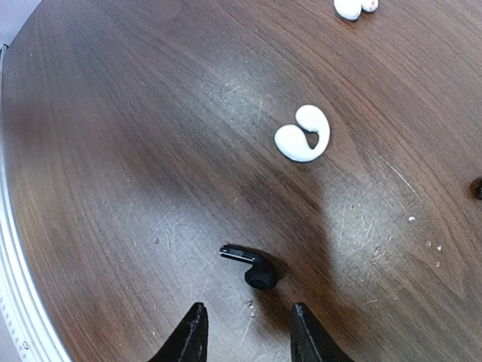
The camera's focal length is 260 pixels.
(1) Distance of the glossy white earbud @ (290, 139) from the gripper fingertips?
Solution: around 7.8 centimetres
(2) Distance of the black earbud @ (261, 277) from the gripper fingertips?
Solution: around 2.4 centimetres
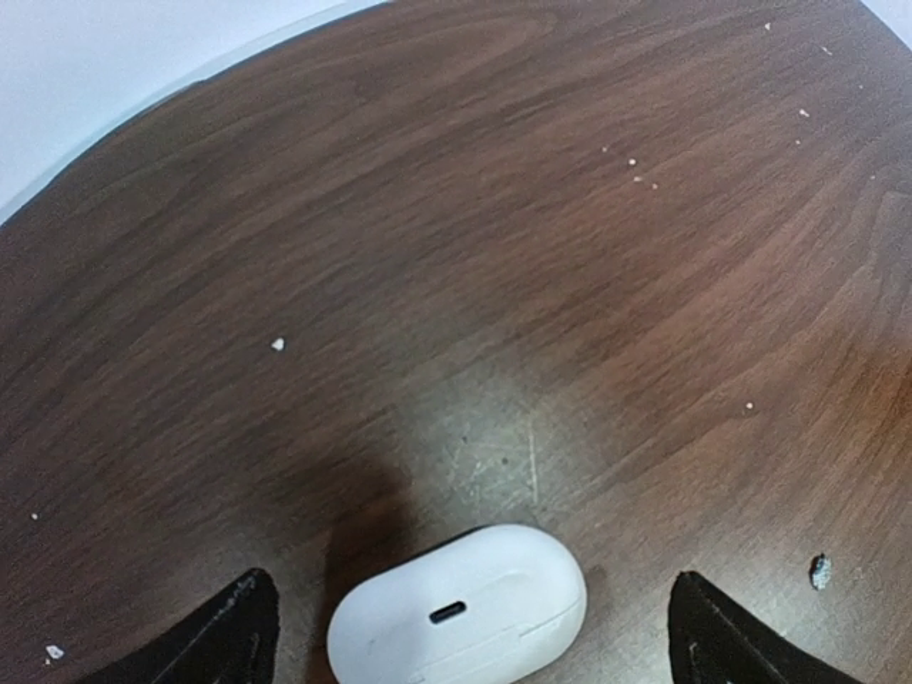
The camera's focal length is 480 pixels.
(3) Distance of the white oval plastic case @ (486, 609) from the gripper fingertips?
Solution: around 0.9 centimetres
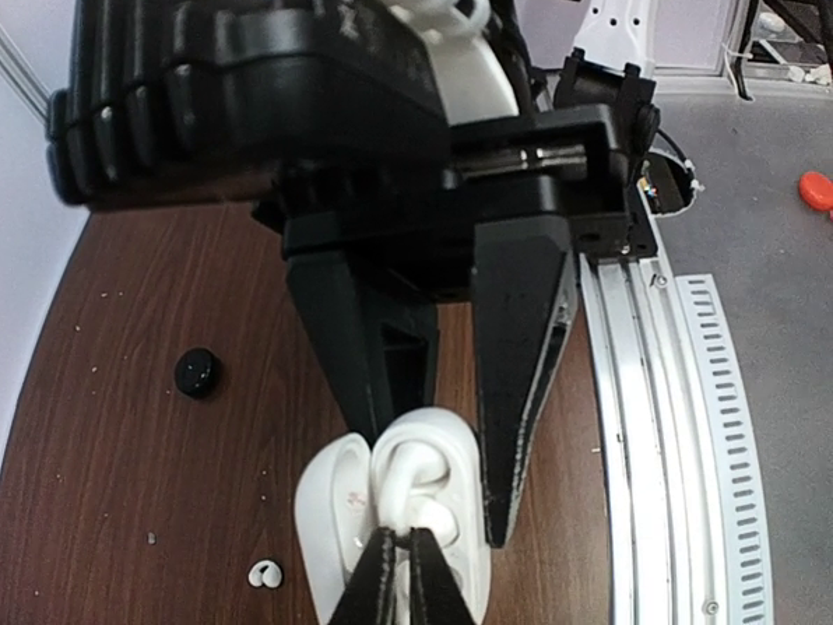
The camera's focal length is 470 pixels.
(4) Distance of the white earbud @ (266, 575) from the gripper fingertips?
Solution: around 30.0 centimetres
